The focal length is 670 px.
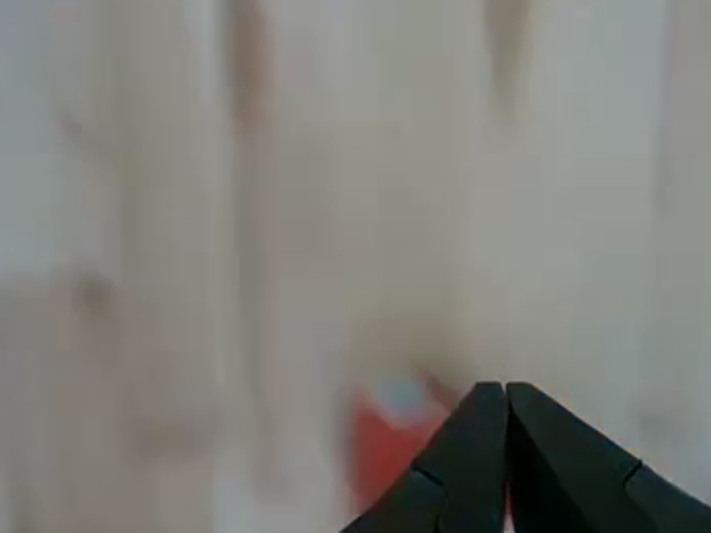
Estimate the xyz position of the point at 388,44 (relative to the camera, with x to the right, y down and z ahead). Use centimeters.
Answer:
(1.3, -8.4, 25.7)

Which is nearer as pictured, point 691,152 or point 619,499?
point 619,499

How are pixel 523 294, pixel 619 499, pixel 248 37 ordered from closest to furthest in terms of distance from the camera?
pixel 619 499, pixel 248 37, pixel 523 294

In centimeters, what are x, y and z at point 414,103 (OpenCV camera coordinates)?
(2.4, -6.3, 26.0)

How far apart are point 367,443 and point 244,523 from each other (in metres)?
0.059

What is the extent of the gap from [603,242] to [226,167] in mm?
156

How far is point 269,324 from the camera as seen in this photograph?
0.264 metres

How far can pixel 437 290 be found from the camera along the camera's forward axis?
0.269 m

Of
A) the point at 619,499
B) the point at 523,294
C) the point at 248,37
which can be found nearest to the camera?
the point at 619,499

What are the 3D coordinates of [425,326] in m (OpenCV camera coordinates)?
(0.029, 0.025, 0.270)

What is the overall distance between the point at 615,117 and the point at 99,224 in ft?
0.675

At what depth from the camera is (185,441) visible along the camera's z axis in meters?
0.266

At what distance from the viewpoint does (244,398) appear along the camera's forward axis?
26.7 cm

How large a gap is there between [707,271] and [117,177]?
246 mm

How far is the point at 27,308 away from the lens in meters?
0.256

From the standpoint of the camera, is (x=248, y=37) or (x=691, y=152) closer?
(x=248, y=37)

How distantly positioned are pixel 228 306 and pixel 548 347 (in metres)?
0.133

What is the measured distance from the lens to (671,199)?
275 mm

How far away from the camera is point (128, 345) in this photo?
26.0cm

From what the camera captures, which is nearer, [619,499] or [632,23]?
[619,499]

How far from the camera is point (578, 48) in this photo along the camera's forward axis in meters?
0.264

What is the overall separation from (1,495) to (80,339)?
0.066m

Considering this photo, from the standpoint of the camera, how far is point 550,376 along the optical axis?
278 mm
